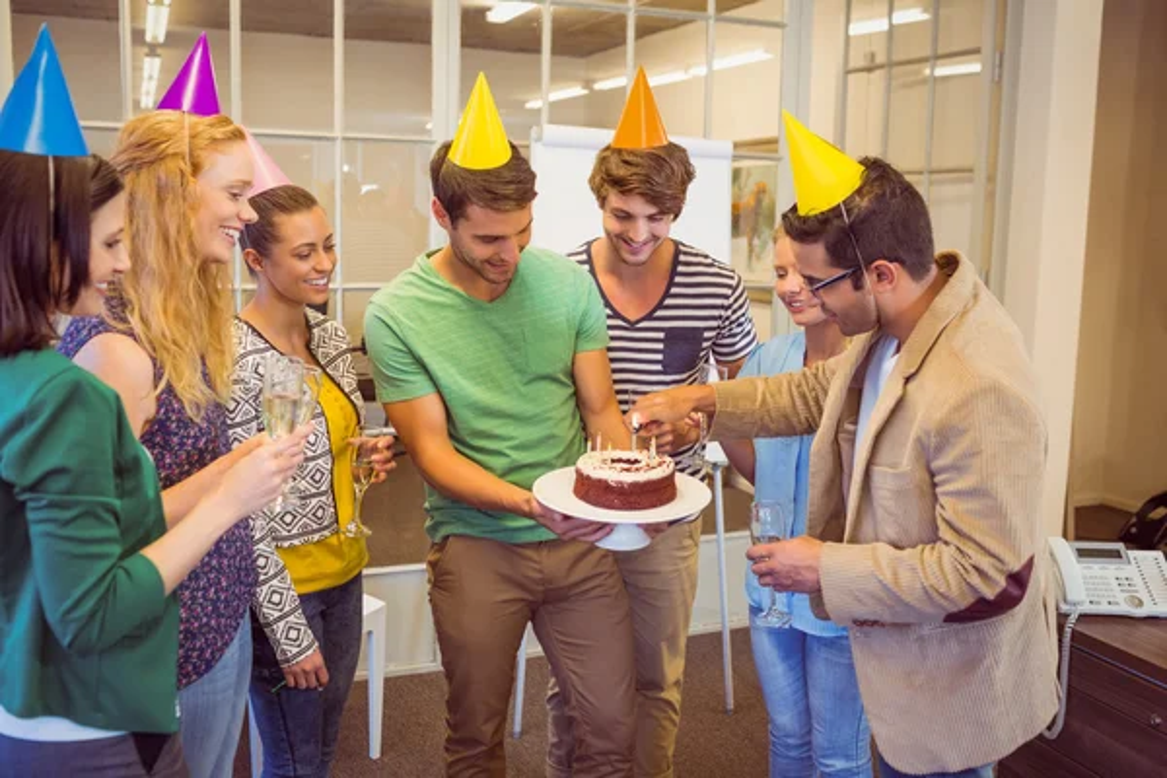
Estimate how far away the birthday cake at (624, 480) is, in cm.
192.0
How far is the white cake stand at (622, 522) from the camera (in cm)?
184.1
